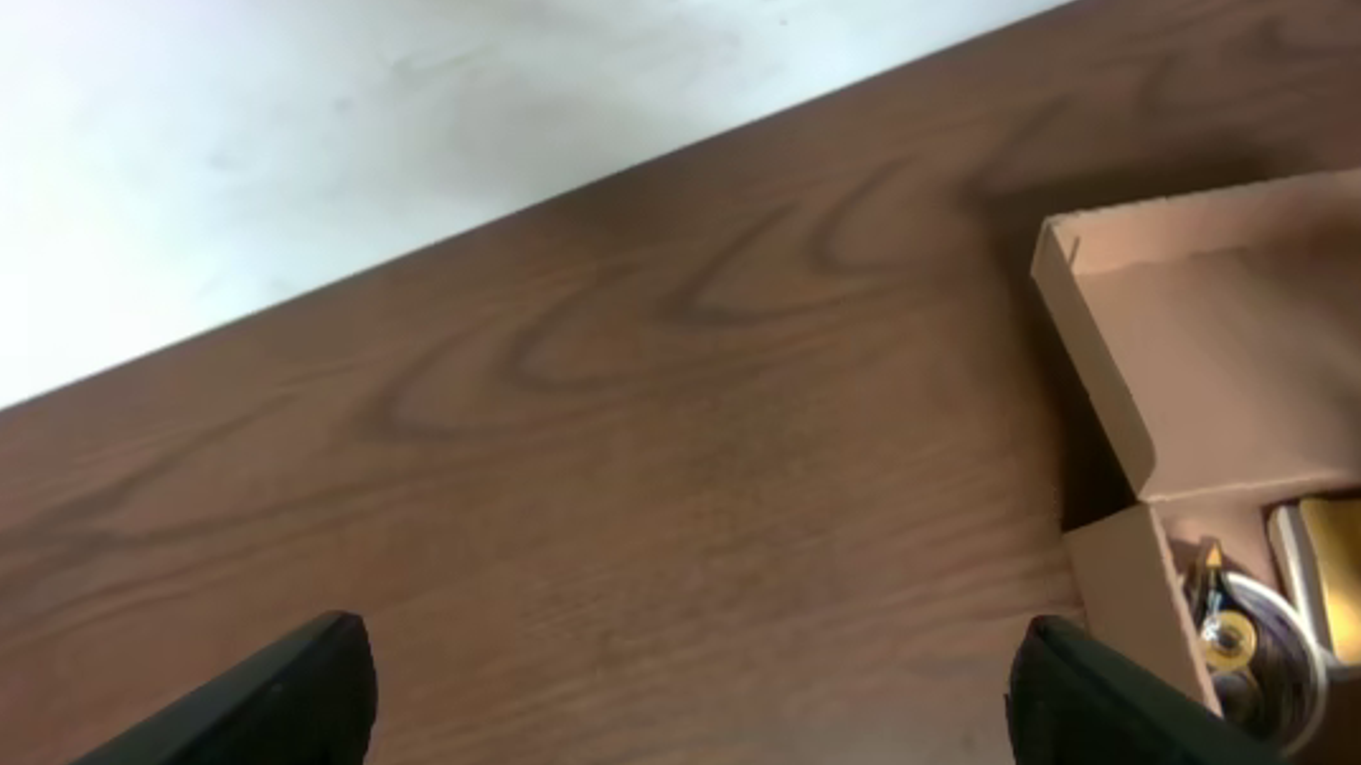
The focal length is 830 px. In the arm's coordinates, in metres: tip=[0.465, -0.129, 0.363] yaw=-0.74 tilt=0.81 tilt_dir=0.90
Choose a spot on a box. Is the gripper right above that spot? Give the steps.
Box: at (1268, 306)
Going straight down, the gripper lands at: (727, 671)
Offset right in the image ~ 0.279 m
Offset up in the image ~ 0.178 m
Image right, in the arm's axes = (cos(yaw), sin(yaw)) = (cos(-0.74), sin(-0.74)) = (0.738, -0.674)
Image up, in the arm's axes = (-sin(yaw), cos(yaw)) = (0.674, 0.738)
Move = offset right * image right + offset up * image up = 0.279 * (0.738, -0.674) + 0.178 * (0.674, 0.738) = (0.326, -0.057) m
New position = tip + move = (0.465, -0.129) + (0.326, -0.057) = (0.791, -0.186) m
Length of the move = sqrt(0.326**2 + (-0.057)**2) = 0.331 m
Lined up (within 0.02 m)? 0.331 >= 0.02, so no
